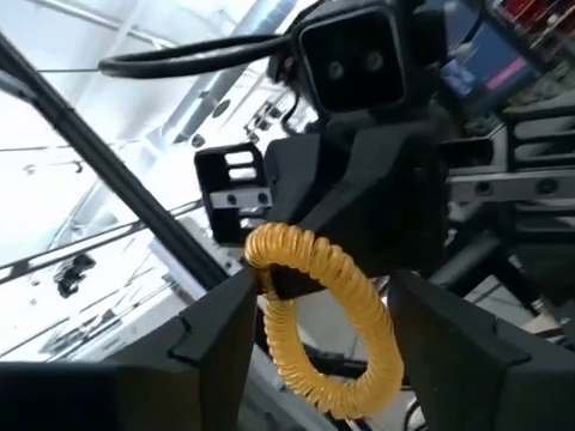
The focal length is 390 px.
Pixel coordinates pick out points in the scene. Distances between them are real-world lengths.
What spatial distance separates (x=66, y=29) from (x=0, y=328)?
9.657 feet

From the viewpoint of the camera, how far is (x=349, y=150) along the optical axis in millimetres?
165

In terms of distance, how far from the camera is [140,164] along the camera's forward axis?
12.275ft

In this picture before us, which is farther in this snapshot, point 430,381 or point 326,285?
point 326,285

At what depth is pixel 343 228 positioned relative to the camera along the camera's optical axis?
12.9 cm

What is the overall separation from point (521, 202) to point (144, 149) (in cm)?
390.5

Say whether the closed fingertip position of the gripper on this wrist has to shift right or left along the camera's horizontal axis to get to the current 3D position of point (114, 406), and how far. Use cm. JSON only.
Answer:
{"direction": "left", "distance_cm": 2.7}

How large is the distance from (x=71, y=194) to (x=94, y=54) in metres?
1.40

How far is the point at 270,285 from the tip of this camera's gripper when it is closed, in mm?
16

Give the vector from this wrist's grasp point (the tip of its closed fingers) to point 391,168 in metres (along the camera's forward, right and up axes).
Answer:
(0.030, 0.027, 0.036)

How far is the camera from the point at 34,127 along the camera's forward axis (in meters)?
2.95

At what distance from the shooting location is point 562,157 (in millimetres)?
138

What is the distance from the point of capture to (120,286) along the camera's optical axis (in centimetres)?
464.2

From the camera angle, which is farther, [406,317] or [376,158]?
[376,158]

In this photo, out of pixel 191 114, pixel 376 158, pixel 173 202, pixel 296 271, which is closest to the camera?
pixel 296 271

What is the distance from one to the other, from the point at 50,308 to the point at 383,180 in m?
4.91

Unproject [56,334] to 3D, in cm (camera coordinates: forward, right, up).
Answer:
(435.9, -260.7, -134.8)

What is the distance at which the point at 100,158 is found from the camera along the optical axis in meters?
0.59

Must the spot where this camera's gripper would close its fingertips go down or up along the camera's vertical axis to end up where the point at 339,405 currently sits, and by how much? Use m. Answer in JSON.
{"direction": "down", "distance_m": 0.036}

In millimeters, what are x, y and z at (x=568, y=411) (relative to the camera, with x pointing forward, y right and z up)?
(46, 34, -24)

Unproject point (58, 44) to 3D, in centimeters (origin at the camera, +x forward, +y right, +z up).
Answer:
(255.4, -151.8, 113.1)

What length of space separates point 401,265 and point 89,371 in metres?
0.13

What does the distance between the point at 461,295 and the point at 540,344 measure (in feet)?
2.86

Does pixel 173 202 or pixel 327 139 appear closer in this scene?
pixel 327 139

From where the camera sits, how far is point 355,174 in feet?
0.47

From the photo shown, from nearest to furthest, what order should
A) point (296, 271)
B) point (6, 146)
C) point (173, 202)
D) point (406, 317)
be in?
1. point (406, 317)
2. point (296, 271)
3. point (6, 146)
4. point (173, 202)

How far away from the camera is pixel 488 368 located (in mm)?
61
